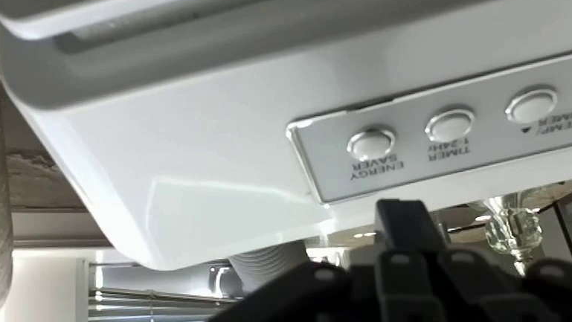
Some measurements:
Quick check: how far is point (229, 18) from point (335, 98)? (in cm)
About 3.7 centimetres

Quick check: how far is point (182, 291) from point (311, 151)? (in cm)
About 110.2 centimetres

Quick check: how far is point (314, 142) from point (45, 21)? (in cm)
About 8.2 centimetres

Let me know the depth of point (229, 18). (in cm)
About 14.9 centimetres

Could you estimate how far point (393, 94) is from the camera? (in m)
About 0.160 metres

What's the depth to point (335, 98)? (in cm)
About 15.9 centimetres

